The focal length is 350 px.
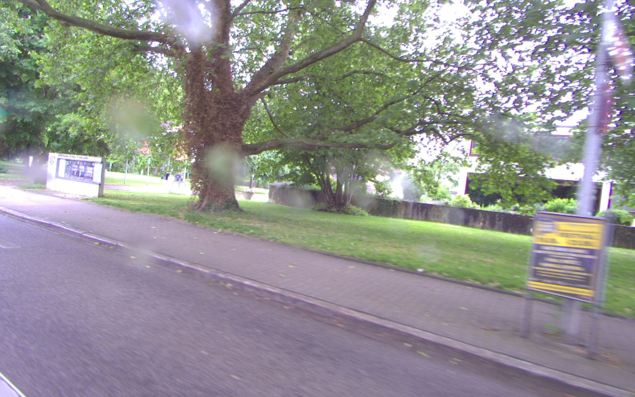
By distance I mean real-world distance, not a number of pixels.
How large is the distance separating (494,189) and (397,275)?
43.3 ft

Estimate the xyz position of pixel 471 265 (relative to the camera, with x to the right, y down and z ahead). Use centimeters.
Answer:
(350, 147, 798)

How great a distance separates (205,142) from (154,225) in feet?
11.7

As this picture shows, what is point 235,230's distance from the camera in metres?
10.0

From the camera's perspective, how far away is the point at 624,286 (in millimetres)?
7830

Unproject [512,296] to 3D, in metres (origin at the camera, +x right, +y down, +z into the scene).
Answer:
(3.46, 1.67, 6.22)

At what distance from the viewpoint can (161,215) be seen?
11.7m

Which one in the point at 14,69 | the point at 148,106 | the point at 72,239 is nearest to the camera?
the point at 72,239

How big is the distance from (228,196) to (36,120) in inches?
925

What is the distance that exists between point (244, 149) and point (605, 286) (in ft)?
37.5

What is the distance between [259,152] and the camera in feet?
43.8

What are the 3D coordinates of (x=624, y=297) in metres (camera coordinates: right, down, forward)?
(5.59, 1.74, 6.45)

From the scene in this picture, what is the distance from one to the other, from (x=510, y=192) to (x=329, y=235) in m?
10.0

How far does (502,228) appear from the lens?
2321 cm

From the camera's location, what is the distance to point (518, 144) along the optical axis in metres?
13.9

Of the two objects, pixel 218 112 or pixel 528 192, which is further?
pixel 528 192

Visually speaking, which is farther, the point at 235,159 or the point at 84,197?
the point at 84,197

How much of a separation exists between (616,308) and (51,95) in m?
38.8

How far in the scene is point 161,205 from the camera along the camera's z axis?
14388 mm

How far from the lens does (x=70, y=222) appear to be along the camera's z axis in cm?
931

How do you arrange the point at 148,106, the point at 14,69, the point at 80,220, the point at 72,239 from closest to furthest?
the point at 72,239 → the point at 80,220 → the point at 148,106 → the point at 14,69

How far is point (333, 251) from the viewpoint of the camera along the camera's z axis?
846cm
